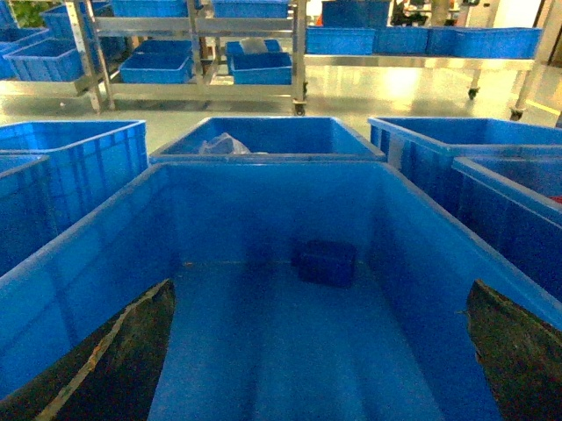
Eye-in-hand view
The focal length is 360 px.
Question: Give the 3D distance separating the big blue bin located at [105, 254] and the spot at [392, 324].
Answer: 31 cm.

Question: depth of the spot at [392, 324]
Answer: 41 cm.

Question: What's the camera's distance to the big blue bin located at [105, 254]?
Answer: 31 cm.

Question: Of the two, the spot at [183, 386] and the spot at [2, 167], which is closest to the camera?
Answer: The spot at [183, 386].

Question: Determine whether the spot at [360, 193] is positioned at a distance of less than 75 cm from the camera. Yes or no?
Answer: Yes.

